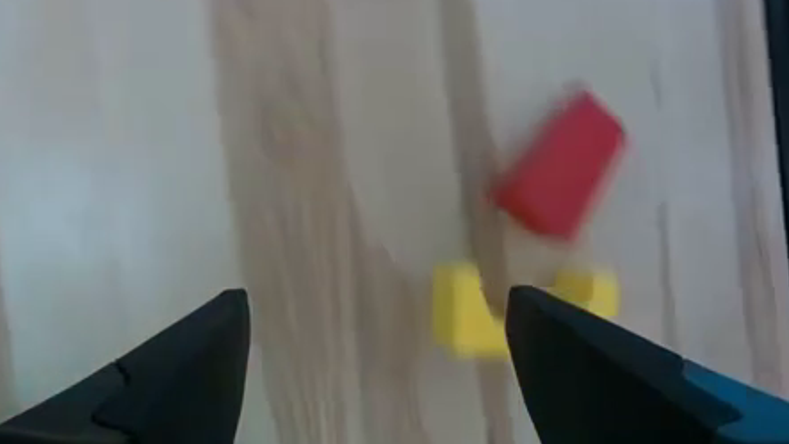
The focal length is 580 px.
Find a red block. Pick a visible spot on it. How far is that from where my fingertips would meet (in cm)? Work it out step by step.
Where the fingertips would meet: pixel (378, 315), depth: about 11.0 cm
Red block: pixel (545, 191), depth: about 21.5 cm
Ahead = object depth - fingertip depth = 21.5 - 11.0 = 10.5 cm
Right of the fingertips: about 7.2 cm
Down from the fingertips: about -2.8 cm
Straight-line distance = sqrt(ahead^2 + right^2 + down^2) = sqrt(10.5^2 + 7.2^2 + (-2.8)^2) = 13.0 cm
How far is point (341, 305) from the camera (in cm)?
22.5
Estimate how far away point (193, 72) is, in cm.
21.9
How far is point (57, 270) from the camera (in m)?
0.214
